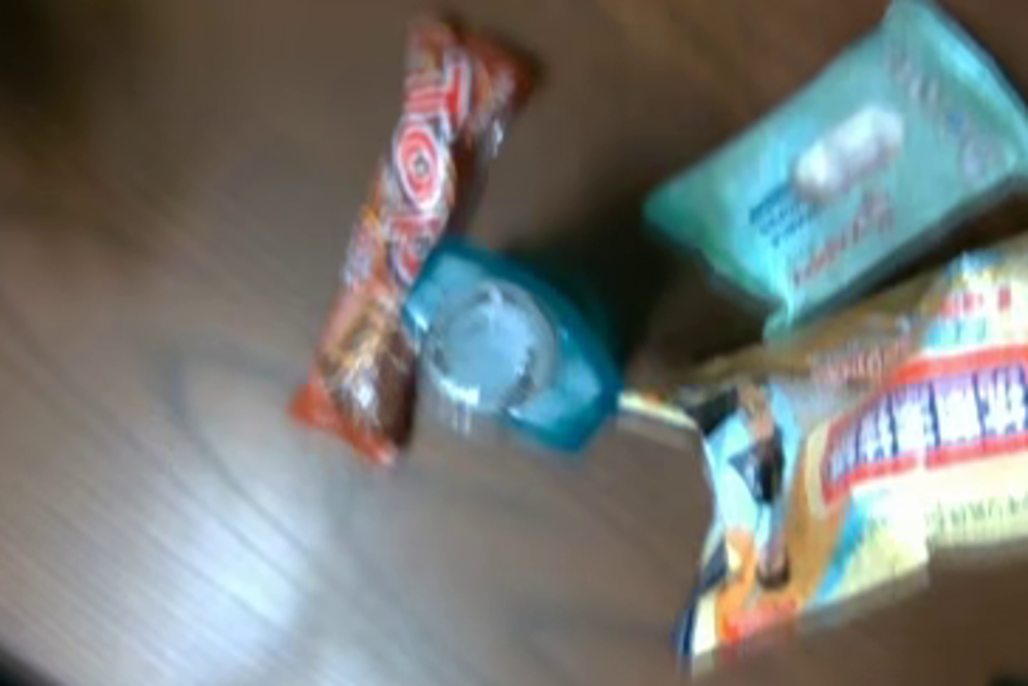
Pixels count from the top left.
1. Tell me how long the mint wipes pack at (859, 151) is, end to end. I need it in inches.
5.0 inches
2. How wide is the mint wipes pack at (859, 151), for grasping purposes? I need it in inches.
3.0 inches
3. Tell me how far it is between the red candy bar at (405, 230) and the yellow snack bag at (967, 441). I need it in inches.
8.9 inches
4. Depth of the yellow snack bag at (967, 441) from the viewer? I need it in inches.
13.0 inches
